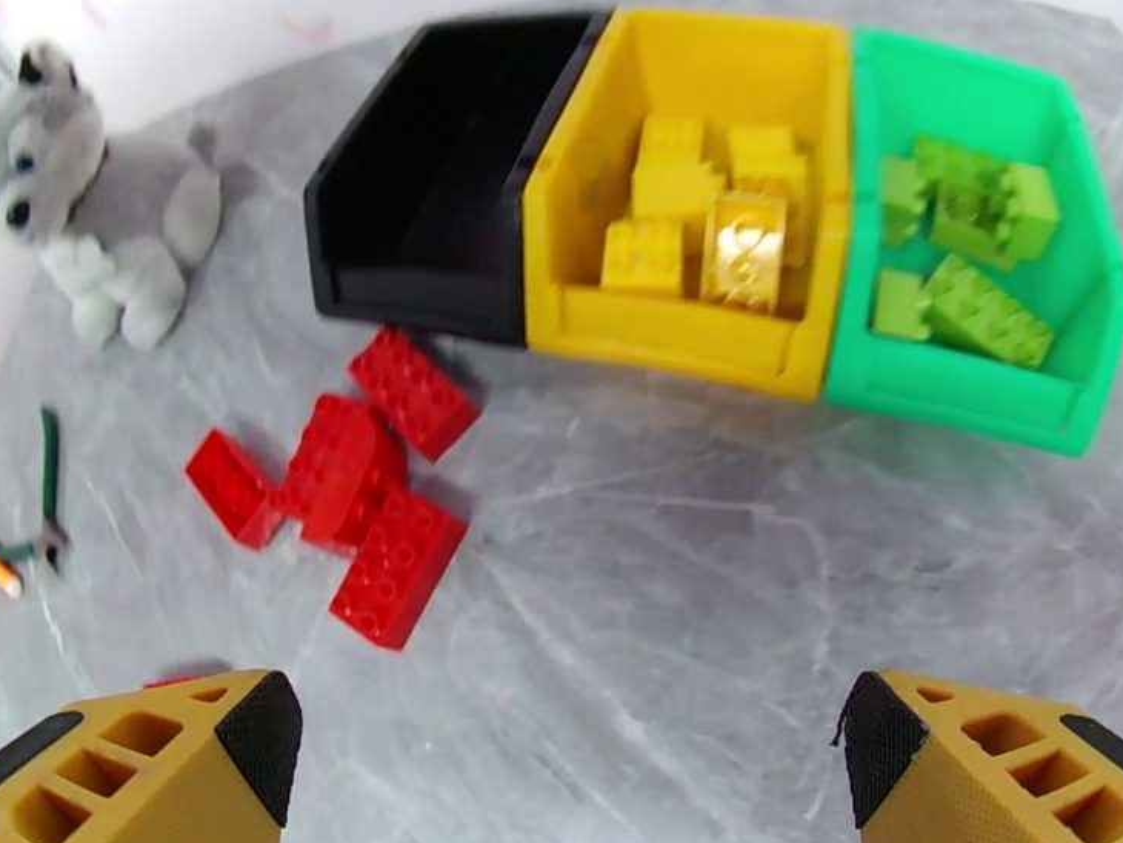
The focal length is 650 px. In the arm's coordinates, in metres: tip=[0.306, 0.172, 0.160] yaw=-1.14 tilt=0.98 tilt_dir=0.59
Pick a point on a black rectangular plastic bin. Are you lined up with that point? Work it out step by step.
Black rectangular plastic bin: pixel (411, 188)
Spot straight below the gripper: (669, 710)
Gap right in the image ≈ -0.122 m
Gap up in the image ≈ 0.269 m
Image right, in the arm's axes = (cos(yaw), sin(yaw)) = (cos(-1.14), sin(-1.14)) = (0.418, -0.909)
Image up, in the arm's axes = (-sin(yaw), cos(yaw)) = (0.909, 0.418)
Move = gap right × image right + gap up × image up = -0.122 × (0.418, -0.909) + 0.269 × (0.909, 0.418) = (0.194, 0.223) m
New position = tip + move = (0.306, 0.172) + (0.194, 0.223) = (0.500, 0.395) m
Distance to move = √(0.194² + 0.223²) = 0.296 m
Lined up (within 0.02 m)? 0.296 ≥ 0.02, so no
